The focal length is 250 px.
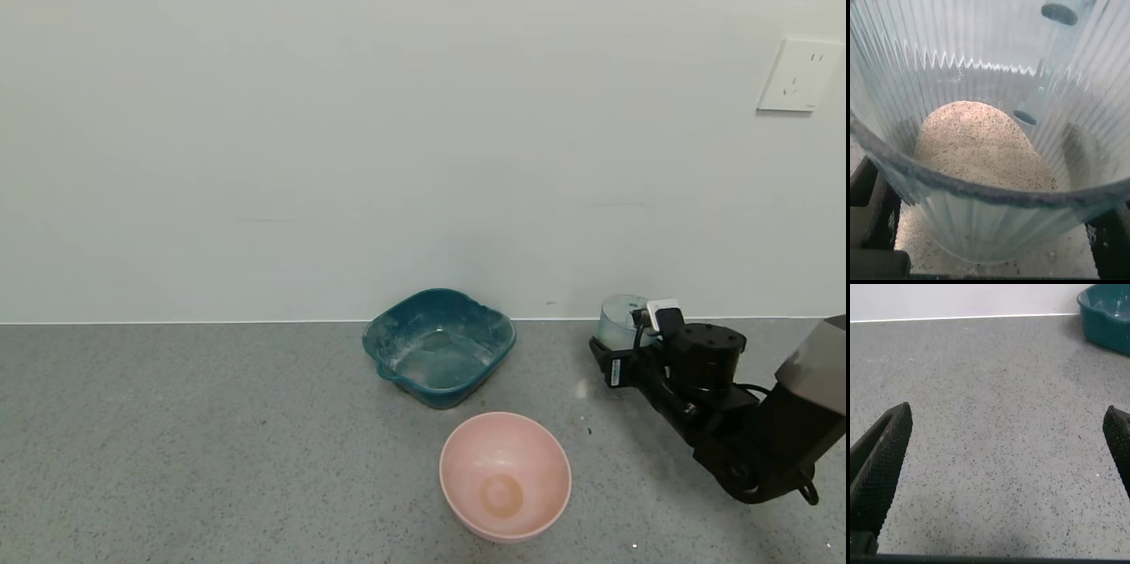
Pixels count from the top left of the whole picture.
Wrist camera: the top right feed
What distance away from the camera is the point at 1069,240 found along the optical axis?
176 millimetres

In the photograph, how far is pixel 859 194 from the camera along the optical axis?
78 millimetres

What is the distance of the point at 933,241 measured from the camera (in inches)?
6.32

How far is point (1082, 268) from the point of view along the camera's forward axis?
167 mm

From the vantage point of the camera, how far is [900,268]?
5.7 centimetres

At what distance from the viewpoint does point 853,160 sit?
183mm

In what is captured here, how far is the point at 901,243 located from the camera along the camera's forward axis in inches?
6.17

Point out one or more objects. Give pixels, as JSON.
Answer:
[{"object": "cup", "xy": [977, 221]}]

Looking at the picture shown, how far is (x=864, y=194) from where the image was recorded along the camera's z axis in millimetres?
79
